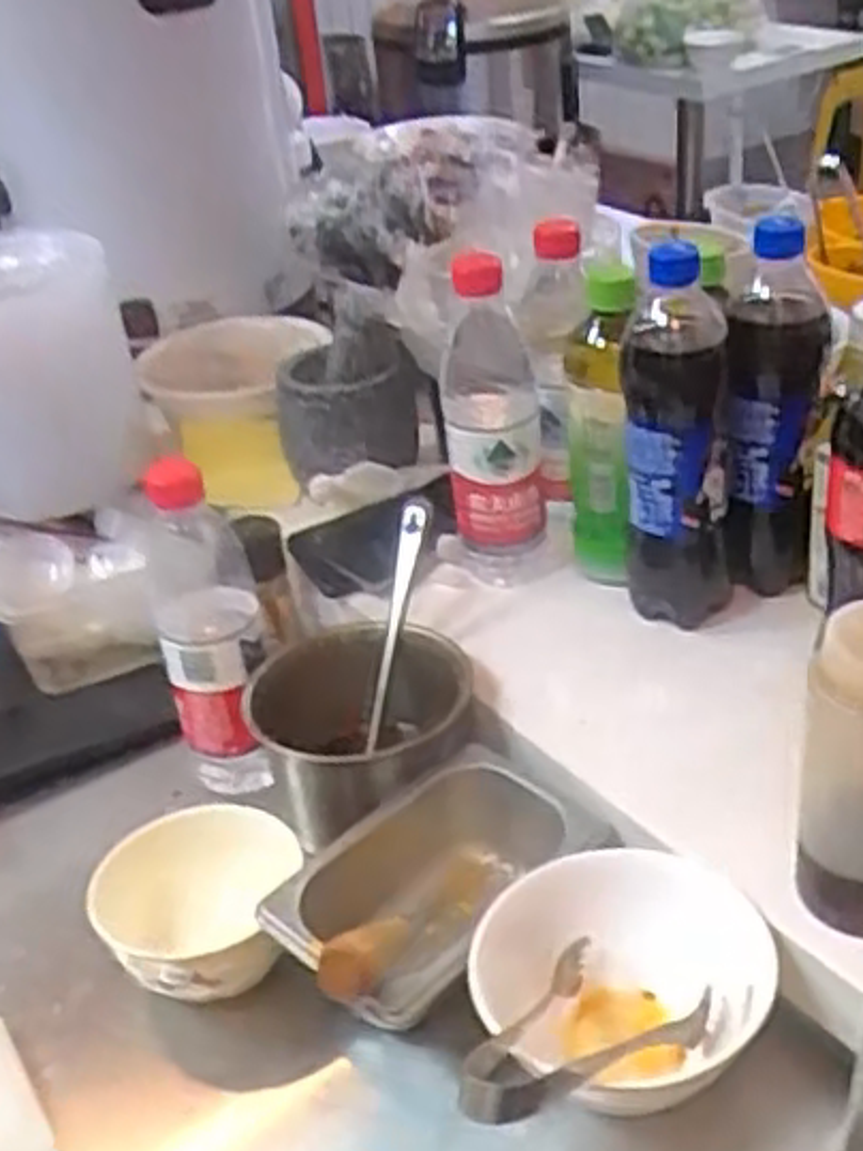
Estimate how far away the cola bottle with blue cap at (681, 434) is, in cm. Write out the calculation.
Opposite edges: (674, 237), (681, 628)
Physical size ≈ 24.1 cm
Apparent size = √((681 − 674)² + (628 − 237)²) = 391 px
Focal length ≈ 1290 px
Distance from the camera = focal length × physical size / apparent size = 1290 × 24.1 / 391 = 79.5 cm
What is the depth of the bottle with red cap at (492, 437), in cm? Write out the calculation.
Opposite edges: (473, 248), (507, 583)
Physical size ≈ 22.4 cm
Apparent size = √((507 − 473)² + (583 − 248)²) = 337 px
Distance from the camera = focal length × physical size / apparent size = 1290 × 22.4 / 337 = 85.7 cm
